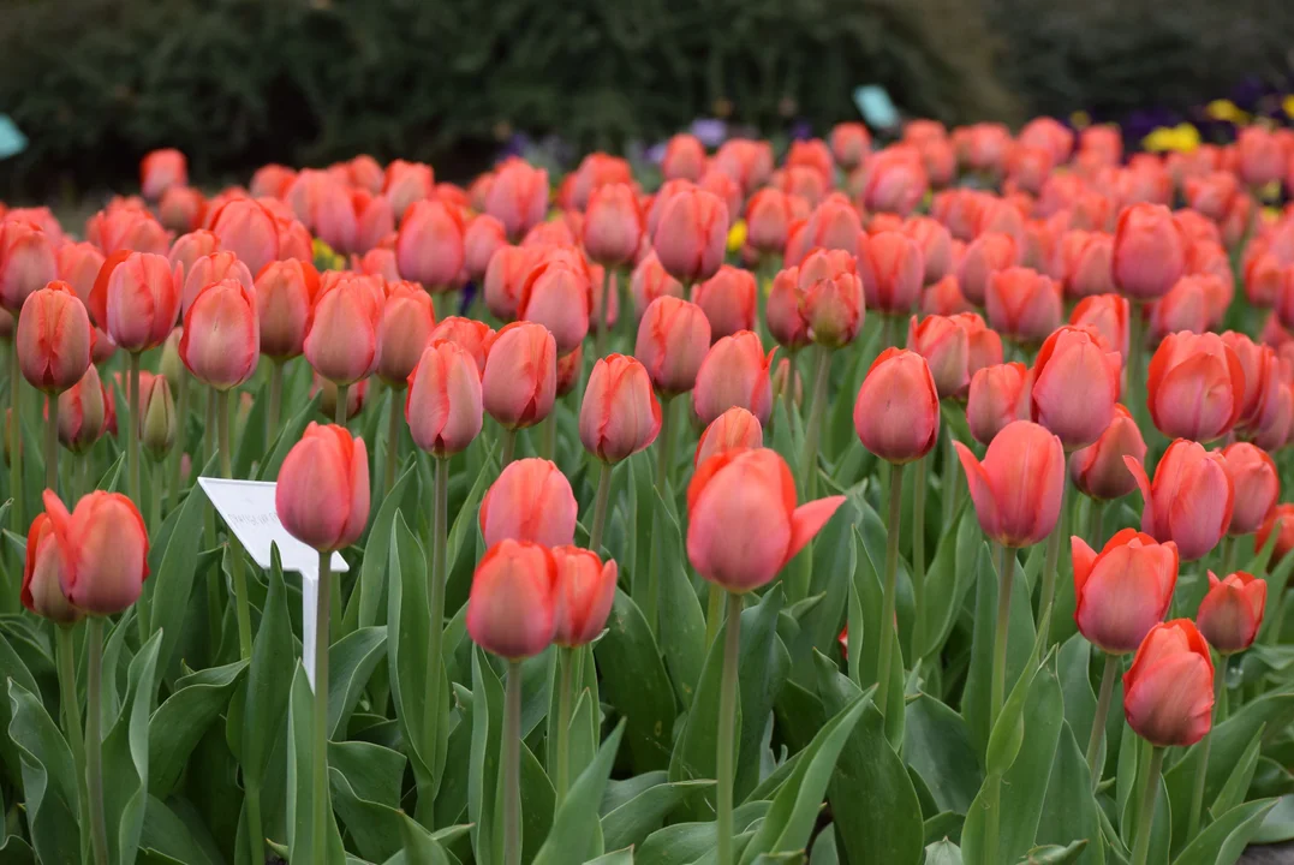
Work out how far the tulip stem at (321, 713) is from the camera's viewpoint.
Approximately 132cm.
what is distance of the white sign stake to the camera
Approximately 144cm.
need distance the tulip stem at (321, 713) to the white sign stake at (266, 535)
Approximately 17cm.
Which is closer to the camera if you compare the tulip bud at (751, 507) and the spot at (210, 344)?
The tulip bud at (751, 507).
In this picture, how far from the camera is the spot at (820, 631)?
Approximately 172cm.
